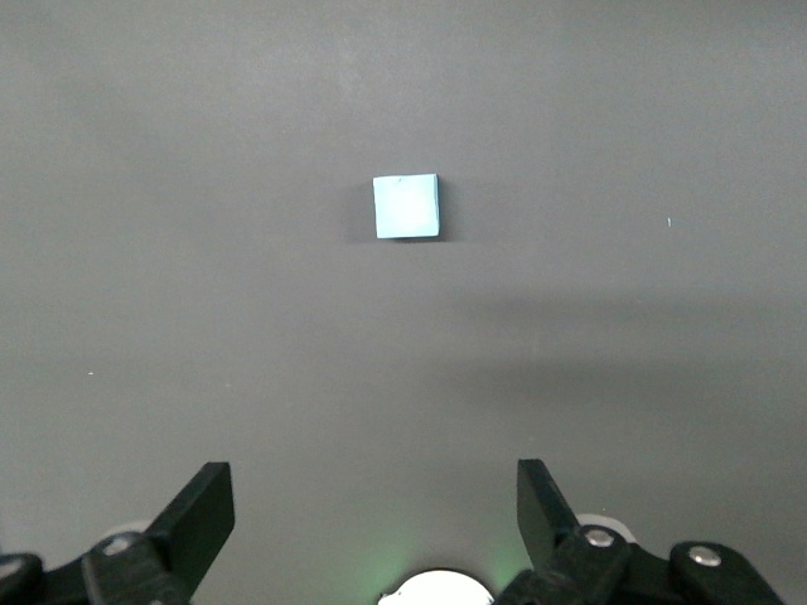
What is the light blue block's position relative to the fingertips, in the tool frame?
1.0 cm right, 13.4 cm up, 34.0 cm forward
